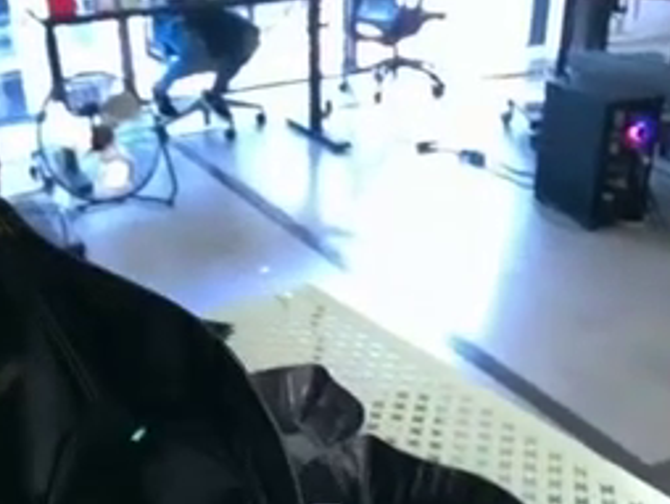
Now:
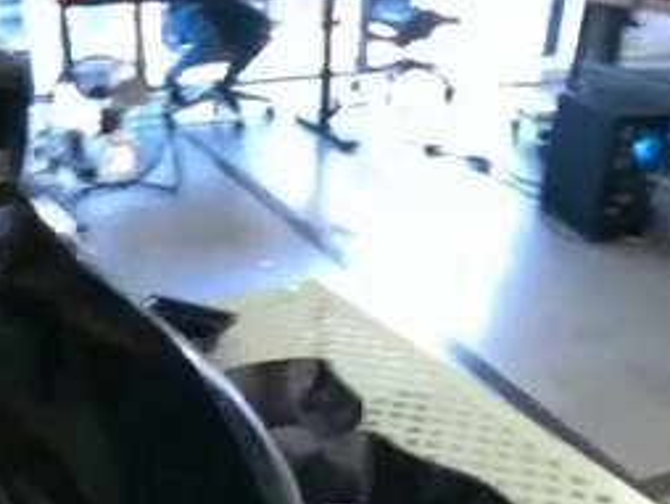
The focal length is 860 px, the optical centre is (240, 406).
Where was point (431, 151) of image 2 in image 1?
[423, 148]
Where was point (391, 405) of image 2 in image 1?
[391, 407]
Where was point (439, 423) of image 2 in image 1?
[439, 423]
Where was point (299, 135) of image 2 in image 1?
[292, 140]
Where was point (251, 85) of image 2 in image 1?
[242, 93]
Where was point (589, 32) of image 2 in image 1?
[574, 20]
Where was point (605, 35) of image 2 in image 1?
[590, 22]
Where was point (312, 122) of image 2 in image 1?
[304, 126]
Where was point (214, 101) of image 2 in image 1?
[205, 111]
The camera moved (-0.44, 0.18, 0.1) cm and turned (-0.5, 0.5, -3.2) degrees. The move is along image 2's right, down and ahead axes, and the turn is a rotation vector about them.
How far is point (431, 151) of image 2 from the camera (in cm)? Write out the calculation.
Same point in image 1: (423, 148)
Lens distortion: small
With the camera's turn undone = (423, 148) rotated by (0.5, -0.5, 3.2) degrees = (430, 151)
Disparity in x = 430 - 431 = -1 px, too small to triangulate
Depth by eye ~ 454.5 cm
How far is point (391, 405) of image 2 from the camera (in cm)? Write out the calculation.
Same point in image 1: (391, 407)
Lens distortion: small
With the camera's turn undone = (391, 407) rotated by (0.5, -0.5, 3.2) degrees = (383, 408)
Disparity in x = 383 - 391 = -8 px, too small to triangulate
Depth by eye ~ 46.7 cm
